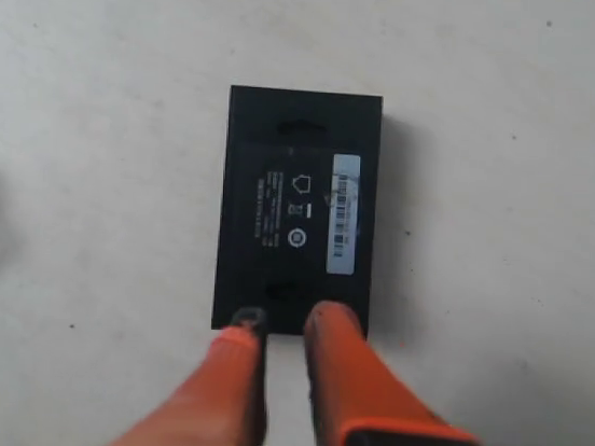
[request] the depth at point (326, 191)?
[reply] About 176mm
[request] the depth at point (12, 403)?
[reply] About 199mm
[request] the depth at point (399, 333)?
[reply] About 200mm
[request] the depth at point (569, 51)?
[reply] About 200mm
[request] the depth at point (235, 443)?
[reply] About 68mm
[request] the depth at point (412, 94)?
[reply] About 200mm
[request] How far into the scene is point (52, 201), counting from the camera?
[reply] About 199mm
